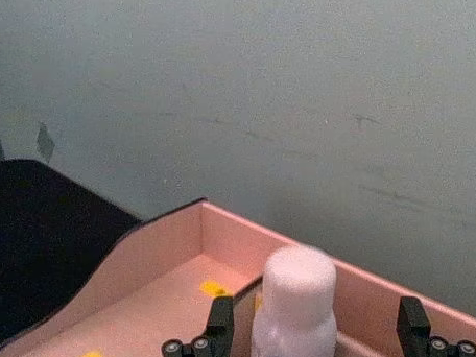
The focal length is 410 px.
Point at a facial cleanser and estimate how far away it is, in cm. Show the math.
Position in the image: (294, 332)
Opposite edges: (253, 323), (337, 326)
Size in the image = √((337 − 253)² + (326 − 323)²) = 84 px
Physical size ≈ 4.2 cm
Distance from the camera = focal length × physical size ÷ size in the image = 410 × 4.2 ÷ 84 = 20.5 cm
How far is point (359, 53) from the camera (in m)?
0.329
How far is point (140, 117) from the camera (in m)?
0.535
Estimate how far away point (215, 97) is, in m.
0.442
